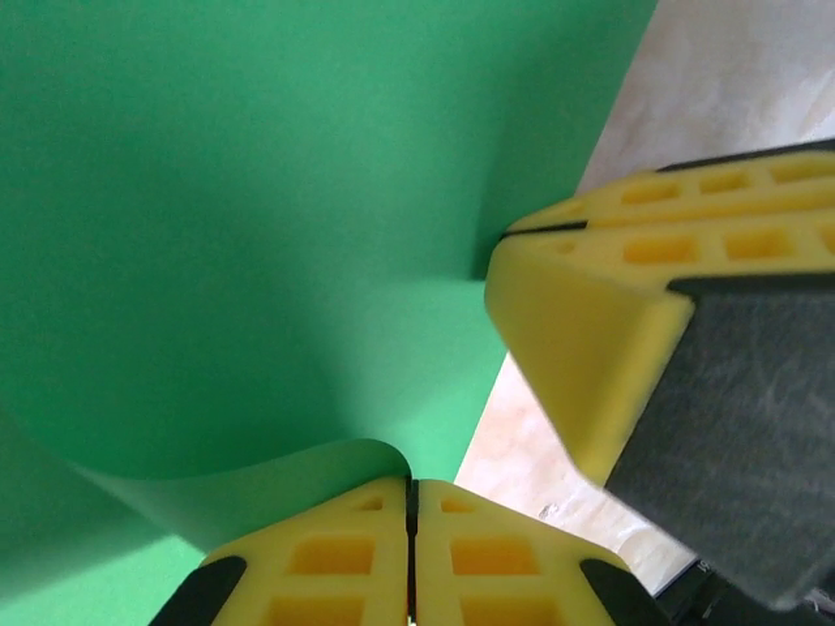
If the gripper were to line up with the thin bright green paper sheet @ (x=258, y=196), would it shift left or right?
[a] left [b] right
[a]

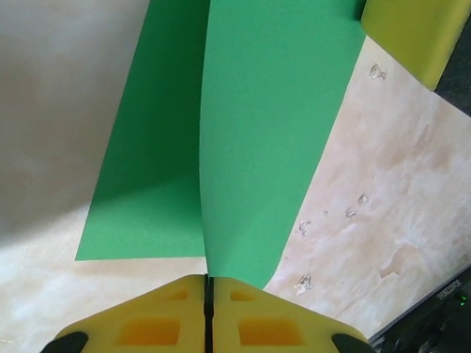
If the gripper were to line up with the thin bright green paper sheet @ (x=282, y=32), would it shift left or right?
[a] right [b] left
[a]

